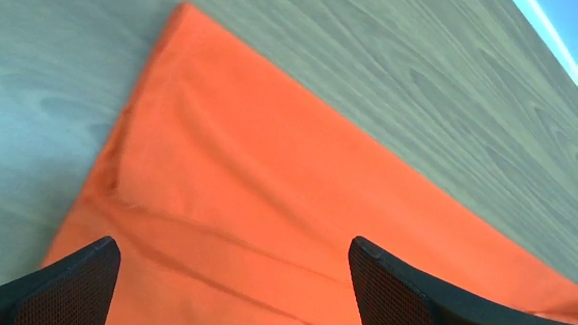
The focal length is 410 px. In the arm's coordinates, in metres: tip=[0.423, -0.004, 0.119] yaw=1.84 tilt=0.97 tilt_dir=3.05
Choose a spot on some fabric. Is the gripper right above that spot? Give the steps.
Fabric: pixel (232, 189)
Spot straight below the gripper: (159, 227)
Gap right in the picture ~ 0.047 m
Gap up in the picture ~ 0.022 m
Picture right, in the arm's axes = (cos(yaw), sin(yaw)) = (cos(1.84), sin(1.84)) = (-0.266, 0.964)
Picture up, in the arm's axes = (-sin(yaw), cos(yaw)) = (-0.964, -0.266)
Move = gap right * picture right + gap up * picture up = 0.047 * (-0.266, 0.964) + 0.022 * (-0.964, -0.266) = (-0.034, 0.039) m
Goal = tip + move = (0.423, -0.004) + (-0.034, 0.039) = (0.389, 0.035) m
Length of the move = sqrt((-0.034)**2 + 0.039**2) = 0.052 m
Lined up (within 0.02 m)? 0.052 >= 0.02, so no
